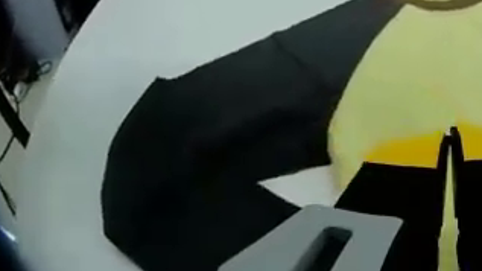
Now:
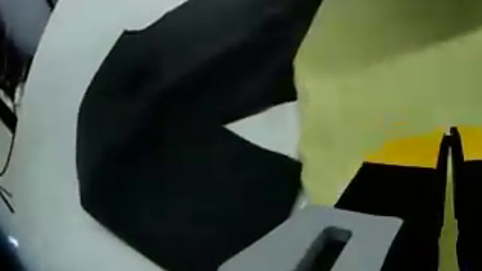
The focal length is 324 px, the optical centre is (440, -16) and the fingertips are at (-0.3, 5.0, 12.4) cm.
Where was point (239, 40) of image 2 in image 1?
[271, 103]
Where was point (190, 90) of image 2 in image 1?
[224, 145]
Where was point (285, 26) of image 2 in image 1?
[316, 94]
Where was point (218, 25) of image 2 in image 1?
[250, 85]
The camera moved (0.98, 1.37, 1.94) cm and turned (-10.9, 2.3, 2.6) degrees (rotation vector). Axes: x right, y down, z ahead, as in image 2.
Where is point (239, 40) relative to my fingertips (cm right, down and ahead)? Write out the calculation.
Match in image 1: (271, 103)
Lens distortion: too large to triangulate
Depth ≈ 17.5 cm
Right of the camera ≈ -12.8 cm
Down from the camera ≈ 3.5 cm
From the fingertips = (right, down, depth) - fingertips = (-12.8, 3.5, 17.5) - (-0.3, 5.0, 12.4) = (-12.5, -1.5, 5.1) cm
Between the fingers? no
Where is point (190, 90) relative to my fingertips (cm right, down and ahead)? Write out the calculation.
Match in image 1: (224, 145)
Lens distortion: too large to triangulate
Depth ≈ 13.7 cm
Right of the camera ≈ -14.4 cm
Down from the camera ≈ 6.1 cm
From the fingertips = (right, down, depth) - fingertips = (-14.4, 6.1, 13.7) - (-0.3, 5.0, 12.4) = (-14.1, 1.1, 1.3) cm
Between the fingers? no
